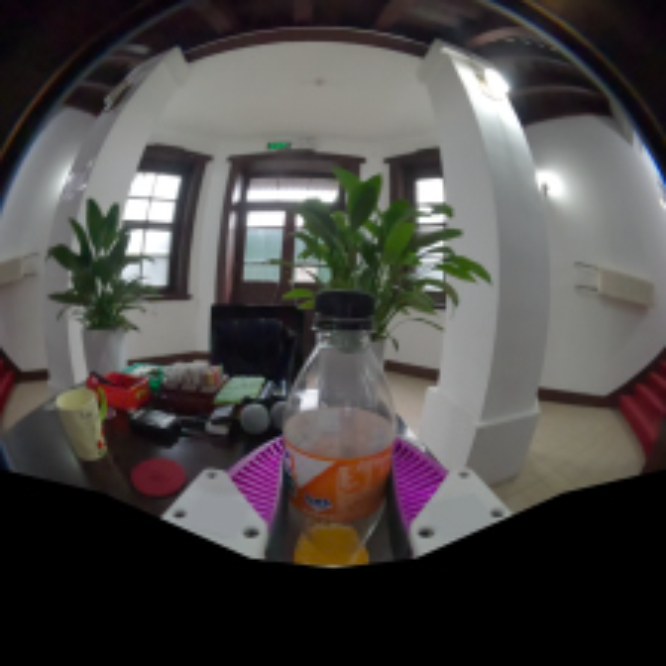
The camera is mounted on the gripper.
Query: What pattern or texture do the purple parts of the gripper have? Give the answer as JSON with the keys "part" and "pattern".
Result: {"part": "purple gripper fingers", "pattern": "ribbed, with rows of slots"}
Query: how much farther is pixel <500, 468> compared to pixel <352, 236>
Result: 41.7 cm
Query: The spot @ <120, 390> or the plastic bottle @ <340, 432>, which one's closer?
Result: the plastic bottle
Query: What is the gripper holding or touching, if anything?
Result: a clear bottle with a black cap
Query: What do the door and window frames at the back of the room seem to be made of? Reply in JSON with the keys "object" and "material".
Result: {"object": "door and window frames", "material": "wood"}
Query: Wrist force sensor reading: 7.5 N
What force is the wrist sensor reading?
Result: 7.5 N
